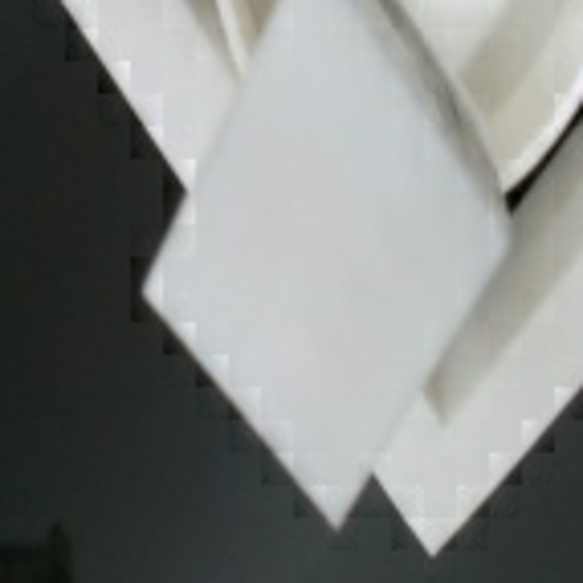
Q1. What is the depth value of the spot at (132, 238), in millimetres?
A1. approximately 198 mm

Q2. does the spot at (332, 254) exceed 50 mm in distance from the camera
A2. yes

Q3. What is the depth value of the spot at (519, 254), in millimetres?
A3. approximately 187 mm

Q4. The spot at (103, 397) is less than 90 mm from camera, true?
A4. no

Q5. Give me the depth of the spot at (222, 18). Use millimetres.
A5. approximately 151 mm

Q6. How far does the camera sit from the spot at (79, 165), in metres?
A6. approximately 0.191 m

